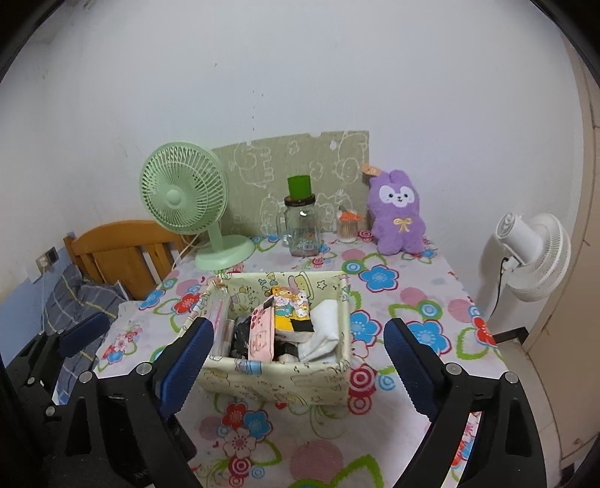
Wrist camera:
the point at (353, 254) vs the point at (158, 323) closest: the point at (158, 323)
Euclidean distance the point at (158, 288) to the point at (353, 254): 49.3 cm
camera-to-point at (242, 241) distance: 62.6 cm
the point at (378, 401) depth from viewpoint: 23.0 cm
range the point at (158, 323) to the point at (378, 401): 41.5 cm
